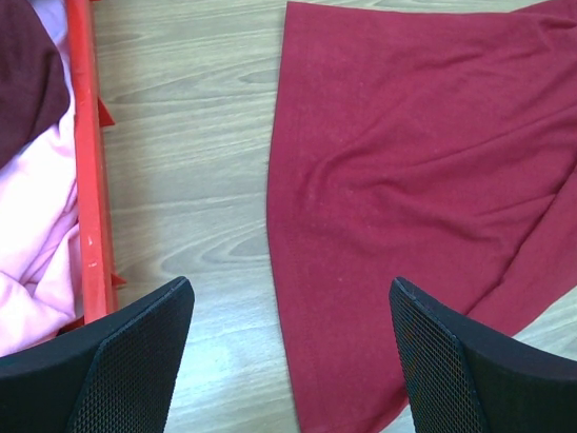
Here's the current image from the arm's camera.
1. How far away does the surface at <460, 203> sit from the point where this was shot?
0.370 meters
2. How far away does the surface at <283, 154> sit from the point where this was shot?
0.379 meters
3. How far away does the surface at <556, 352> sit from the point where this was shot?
0.328 meters
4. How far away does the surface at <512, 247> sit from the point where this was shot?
0.358 meters
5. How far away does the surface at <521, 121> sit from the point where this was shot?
0.405 meters
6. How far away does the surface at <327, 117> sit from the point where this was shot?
0.395 meters
